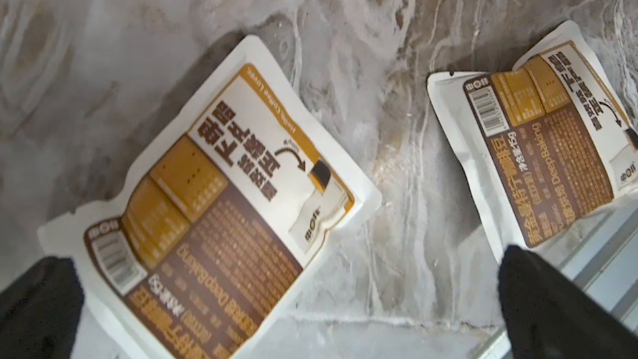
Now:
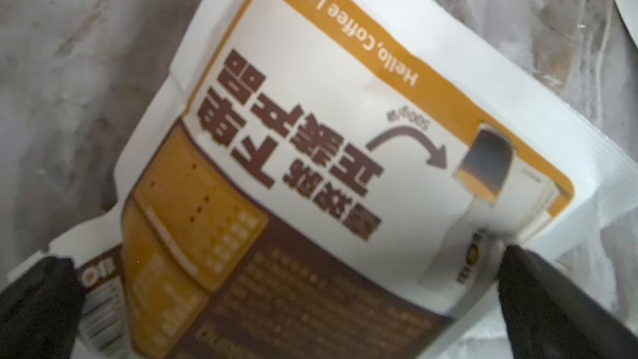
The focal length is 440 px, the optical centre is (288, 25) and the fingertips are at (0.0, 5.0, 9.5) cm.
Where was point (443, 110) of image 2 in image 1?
[304, 146]
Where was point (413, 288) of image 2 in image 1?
[286, 235]
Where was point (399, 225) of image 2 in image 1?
[283, 195]
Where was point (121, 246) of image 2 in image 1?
[125, 214]
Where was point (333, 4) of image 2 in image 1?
[266, 90]
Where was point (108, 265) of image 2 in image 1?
[113, 224]
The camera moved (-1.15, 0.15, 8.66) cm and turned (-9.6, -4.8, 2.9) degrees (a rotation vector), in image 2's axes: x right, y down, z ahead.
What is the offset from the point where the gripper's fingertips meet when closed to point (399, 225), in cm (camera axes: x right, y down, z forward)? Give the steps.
In image 1: (283, 195)
Lens distortion: small, but non-square pixels can throw off triangulation
Depth by eye ~ 8.7 cm
Right of the camera ~ 2.2 cm
Down from the camera ~ 3.7 cm
Offset = (right, down, depth) - fingertips = (2.2, 3.7, 8.7) - (0.0, 5.0, 9.5) = (2.2, -1.3, -0.8) cm
Between the fingers? maybe
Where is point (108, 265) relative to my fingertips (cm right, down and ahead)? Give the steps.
In image 1: (113, 224)
Lens distortion: small, but non-square pixels can throw off triangulation
Depth by eye ~ 9.9 cm
Right of the camera ~ -4.1 cm
Down from the camera ~ 5.0 cm
Offset = (right, down, depth) - fingertips = (-4.1, 5.0, 9.9) - (0.0, 5.0, 9.5) = (-4.1, 0.0, 0.4) cm
Between the fingers? maybe
